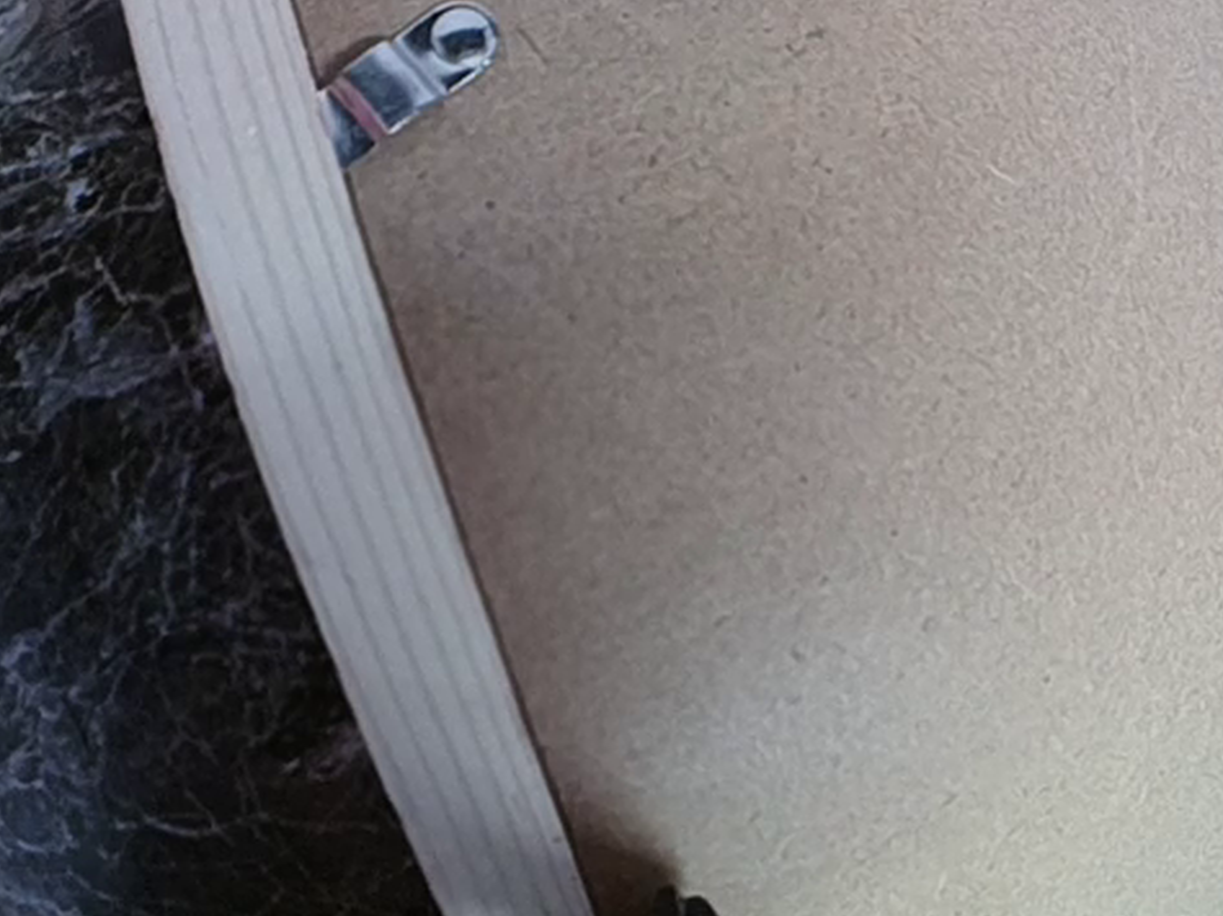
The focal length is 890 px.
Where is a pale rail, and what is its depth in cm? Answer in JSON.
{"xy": [339, 442], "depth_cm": 8.2}
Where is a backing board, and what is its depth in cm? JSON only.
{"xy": [894, 494], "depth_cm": 9.9}
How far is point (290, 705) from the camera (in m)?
0.093
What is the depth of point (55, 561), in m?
0.086
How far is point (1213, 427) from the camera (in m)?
0.107
